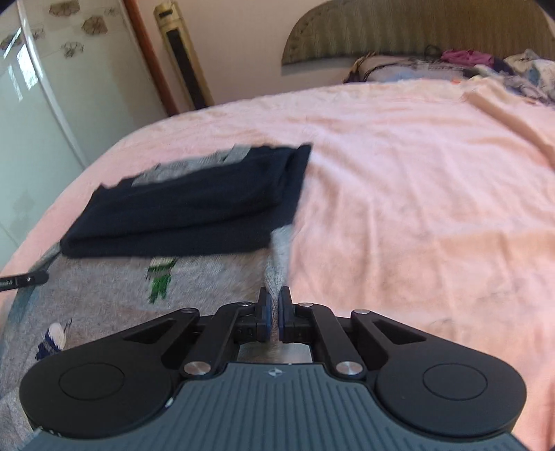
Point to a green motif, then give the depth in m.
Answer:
[160, 278], 0.220 m

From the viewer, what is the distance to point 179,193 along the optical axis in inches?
11.72

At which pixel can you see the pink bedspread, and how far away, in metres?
[416, 191], 0.211 metres

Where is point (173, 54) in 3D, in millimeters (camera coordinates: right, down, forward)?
(-488, -871, 977)

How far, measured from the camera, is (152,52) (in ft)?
3.738

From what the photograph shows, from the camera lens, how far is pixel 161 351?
0.061 meters

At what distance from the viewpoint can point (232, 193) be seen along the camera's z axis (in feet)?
0.850

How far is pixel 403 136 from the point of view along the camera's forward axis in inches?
11.34

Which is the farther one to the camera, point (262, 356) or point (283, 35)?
point (283, 35)

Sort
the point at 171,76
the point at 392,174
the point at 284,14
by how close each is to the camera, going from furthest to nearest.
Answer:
the point at 171,76, the point at 284,14, the point at 392,174

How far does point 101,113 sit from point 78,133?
0.186m

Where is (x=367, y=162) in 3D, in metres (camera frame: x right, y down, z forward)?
(0.103, -0.077, 0.263)

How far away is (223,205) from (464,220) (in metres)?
0.223

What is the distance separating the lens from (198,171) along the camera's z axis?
0.335 metres

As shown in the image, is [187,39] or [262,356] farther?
[187,39]

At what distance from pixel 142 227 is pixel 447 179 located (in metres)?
0.331

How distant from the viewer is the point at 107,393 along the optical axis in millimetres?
41

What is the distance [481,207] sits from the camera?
6.81 inches

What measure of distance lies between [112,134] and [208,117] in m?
0.777
